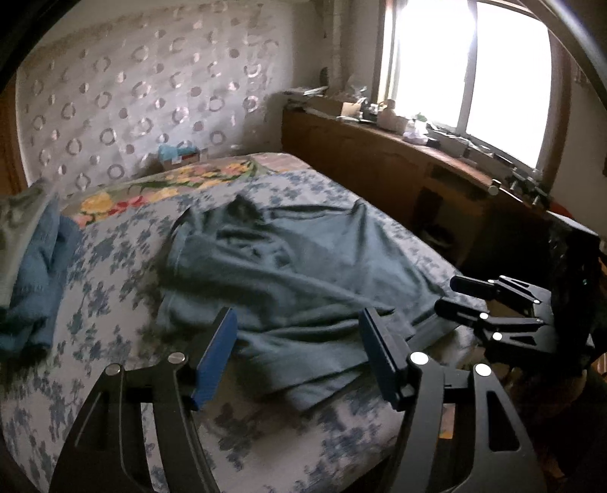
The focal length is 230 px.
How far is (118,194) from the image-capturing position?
2.977ft

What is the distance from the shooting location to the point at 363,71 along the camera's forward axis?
1.490 meters

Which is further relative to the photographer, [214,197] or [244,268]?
[214,197]

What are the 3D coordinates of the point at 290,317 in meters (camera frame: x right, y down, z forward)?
(-0.007, 0.053, 0.207)

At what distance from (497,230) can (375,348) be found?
3.001ft

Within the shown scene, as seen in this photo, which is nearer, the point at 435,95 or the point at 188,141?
the point at 435,95

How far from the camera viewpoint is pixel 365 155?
4.841ft

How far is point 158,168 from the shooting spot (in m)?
1.605

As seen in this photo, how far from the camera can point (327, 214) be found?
354mm

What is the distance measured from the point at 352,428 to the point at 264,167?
1.301 meters

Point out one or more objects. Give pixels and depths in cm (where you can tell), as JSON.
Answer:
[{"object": "blue-grey pants", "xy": [288, 281], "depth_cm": 23.1}, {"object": "window", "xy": [467, 72]}, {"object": "bed", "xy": [106, 288], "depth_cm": 21.6}]

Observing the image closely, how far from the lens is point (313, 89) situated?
174.7 cm

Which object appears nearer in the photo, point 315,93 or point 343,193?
point 343,193

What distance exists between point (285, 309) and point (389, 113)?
1.799 m

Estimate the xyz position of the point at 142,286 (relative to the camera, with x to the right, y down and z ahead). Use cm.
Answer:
(-18.1, 3.3, 22.9)

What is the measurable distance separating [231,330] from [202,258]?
0.164 meters

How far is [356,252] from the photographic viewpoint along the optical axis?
28.3 cm

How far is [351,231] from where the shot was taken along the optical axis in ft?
1.044
